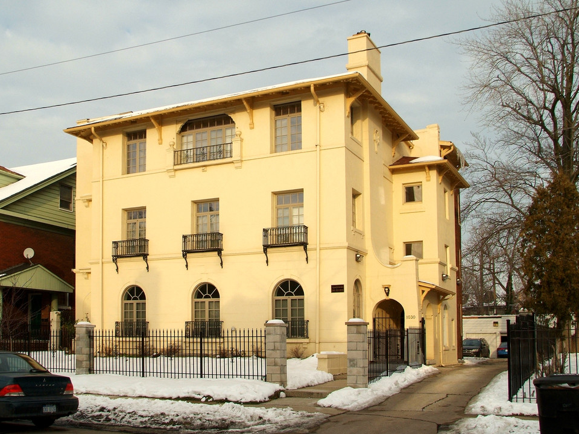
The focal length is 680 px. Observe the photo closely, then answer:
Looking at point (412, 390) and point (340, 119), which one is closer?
point (412, 390)

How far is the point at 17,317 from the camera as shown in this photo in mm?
30517

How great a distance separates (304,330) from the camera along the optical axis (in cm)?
2537

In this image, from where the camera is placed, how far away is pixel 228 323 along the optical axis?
2685 centimetres

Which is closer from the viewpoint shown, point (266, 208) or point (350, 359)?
point (350, 359)

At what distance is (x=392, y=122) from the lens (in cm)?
2992

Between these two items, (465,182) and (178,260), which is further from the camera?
(465,182)

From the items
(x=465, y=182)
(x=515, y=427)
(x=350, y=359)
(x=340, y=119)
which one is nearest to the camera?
(x=515, y=427)

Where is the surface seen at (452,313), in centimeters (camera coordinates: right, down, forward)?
(760, 448, 3193)

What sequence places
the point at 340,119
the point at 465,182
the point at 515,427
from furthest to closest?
the point at 465,182, the point at 340,119, the point at 515,427

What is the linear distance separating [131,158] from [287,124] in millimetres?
7894

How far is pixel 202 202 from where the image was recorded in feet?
93.5

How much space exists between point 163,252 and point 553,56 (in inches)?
740

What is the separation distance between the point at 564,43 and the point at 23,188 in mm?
25733

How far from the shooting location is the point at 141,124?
29910mm

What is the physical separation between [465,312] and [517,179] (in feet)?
145

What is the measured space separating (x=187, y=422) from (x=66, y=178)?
25059 mm

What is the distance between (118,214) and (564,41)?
67.7ft

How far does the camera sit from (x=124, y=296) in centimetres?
2931

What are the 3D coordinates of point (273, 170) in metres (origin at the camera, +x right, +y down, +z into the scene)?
(-0.63, -1.84, 26.79)

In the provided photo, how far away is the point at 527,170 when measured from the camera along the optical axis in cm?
3087

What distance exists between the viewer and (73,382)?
18793 millimetres

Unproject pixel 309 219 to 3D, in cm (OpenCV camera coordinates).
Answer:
(74, 8, 2589)
